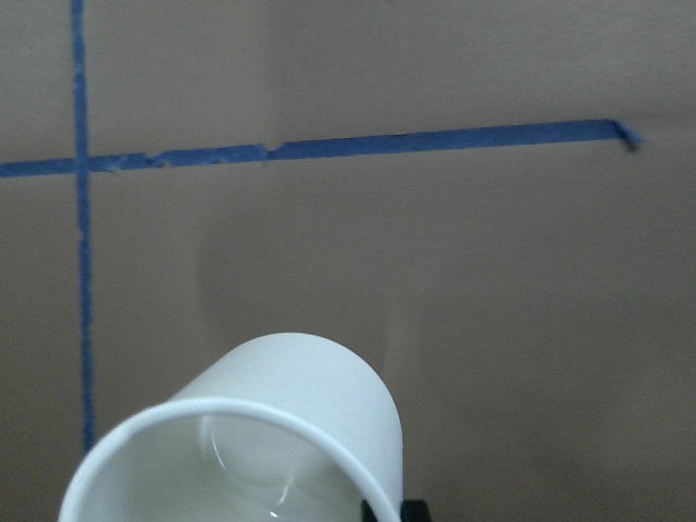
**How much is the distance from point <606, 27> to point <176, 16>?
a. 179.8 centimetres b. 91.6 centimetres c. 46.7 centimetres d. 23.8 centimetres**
d. 23.8 centimetres

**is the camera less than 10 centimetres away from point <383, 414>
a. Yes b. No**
b. No

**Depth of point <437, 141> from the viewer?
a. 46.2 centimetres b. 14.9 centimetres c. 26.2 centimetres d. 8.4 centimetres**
c. 26.2 centimetres

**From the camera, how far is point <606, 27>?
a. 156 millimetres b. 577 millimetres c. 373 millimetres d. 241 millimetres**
d. 241 millimetres

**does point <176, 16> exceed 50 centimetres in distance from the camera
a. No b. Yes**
a. No

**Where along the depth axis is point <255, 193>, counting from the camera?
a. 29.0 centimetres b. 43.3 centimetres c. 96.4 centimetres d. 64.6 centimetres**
a. 29.0 centimetres

